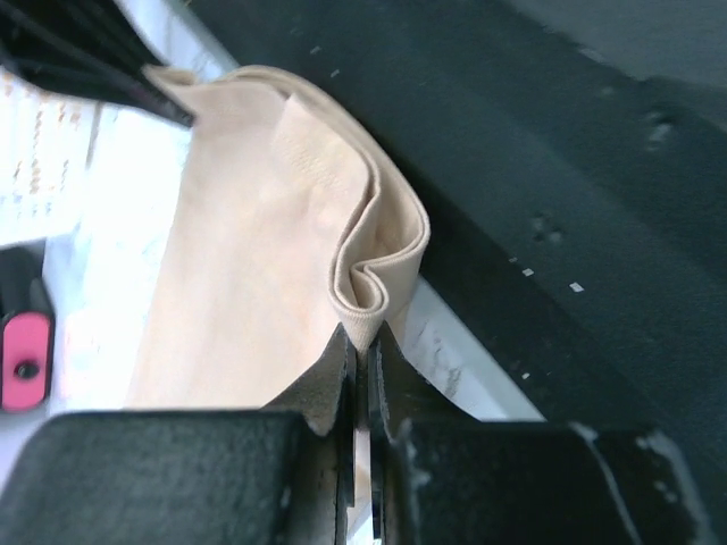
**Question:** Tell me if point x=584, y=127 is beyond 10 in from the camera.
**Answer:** No.

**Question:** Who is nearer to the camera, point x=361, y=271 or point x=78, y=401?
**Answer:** point x=361, y=271

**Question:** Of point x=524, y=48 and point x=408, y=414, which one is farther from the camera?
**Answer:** point x=524, y=48

